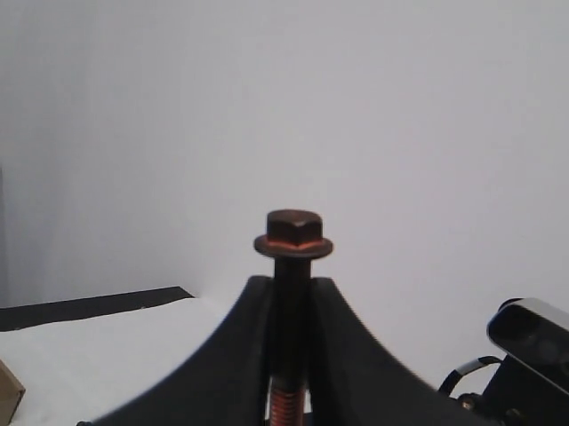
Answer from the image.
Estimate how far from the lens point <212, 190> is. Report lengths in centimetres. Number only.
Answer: 93.3
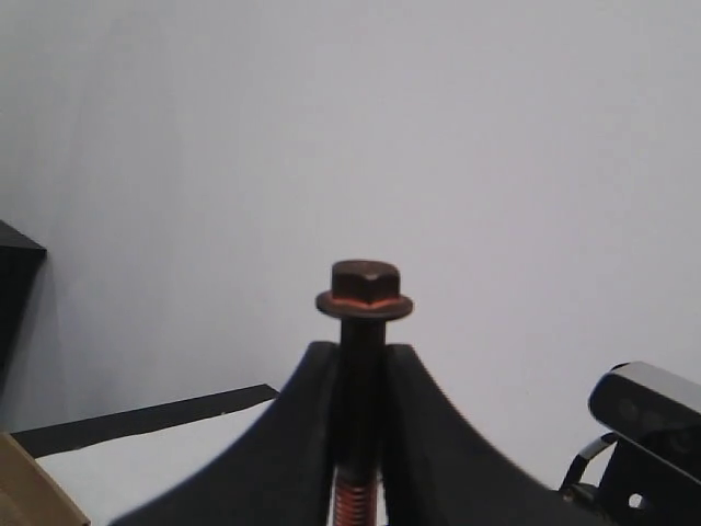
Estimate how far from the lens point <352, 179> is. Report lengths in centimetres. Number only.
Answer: 88.2
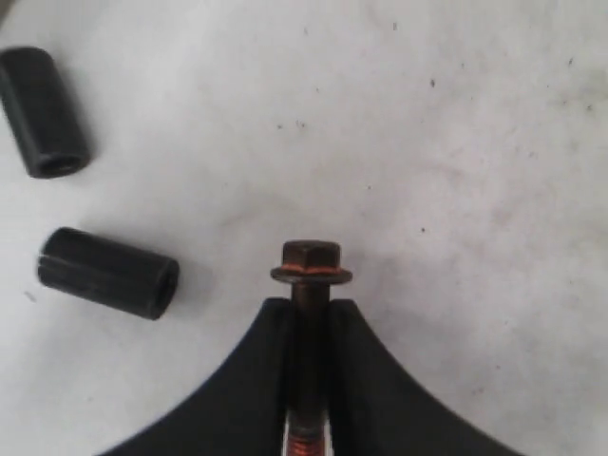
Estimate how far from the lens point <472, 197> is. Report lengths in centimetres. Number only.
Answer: 14.2
